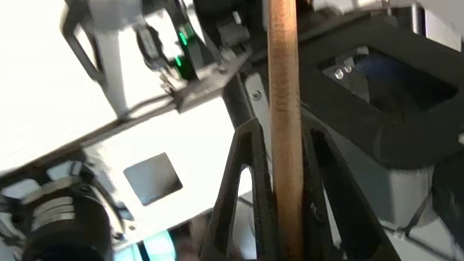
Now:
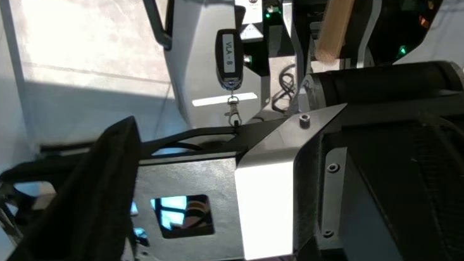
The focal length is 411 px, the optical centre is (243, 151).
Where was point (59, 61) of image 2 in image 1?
[10, 142]
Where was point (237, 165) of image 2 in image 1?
[180, 114]
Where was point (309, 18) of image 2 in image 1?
[215, 24]
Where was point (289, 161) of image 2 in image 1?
[218, 97]
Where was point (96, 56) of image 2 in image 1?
[43, 126]
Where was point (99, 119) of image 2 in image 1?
hidden
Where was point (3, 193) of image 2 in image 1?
out of view
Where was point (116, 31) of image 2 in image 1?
[55, 97]
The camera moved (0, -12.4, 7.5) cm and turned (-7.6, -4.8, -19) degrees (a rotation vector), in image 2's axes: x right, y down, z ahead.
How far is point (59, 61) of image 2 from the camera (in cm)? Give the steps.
In image 1: (10, 142)
Lens distortion: small
Corrected for the turn = (10, 142) rotated by (7.6, 4.8, 19) degrees = (72, 21)
Parallax in y = 21 - 61 = -40 px
Pixels from centre = 21 - 151 = -130 px
Depth = (focal length * move down - pixels from centre * move ahead) / parallax = (411 * (-12.4) - (-130) * 7.5) / (-40) = (-5096.4 - (-975)) / (-40) = -4121.4 / (-40) = 103.0 cm
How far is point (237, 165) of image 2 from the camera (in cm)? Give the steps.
In image 1: (180, 114)
Lens distortion: small
Corrected for the turn = (180, 114) rotated by (7.6, 4.8, 19) degrees = (238, 46)
Parallax in y = 46 - 165 = -119 px
Pixels from centre = 46 - 151 = -105 px
Depth = (focal length * move down - pixels from centre * move ahead) / parallax = (411 * (-12.4) - (-105) * 7.5) / (-119) = (-5096.4 - (-787.5)) / (-119) = -4308.9 / (-119) = 36.2 cm
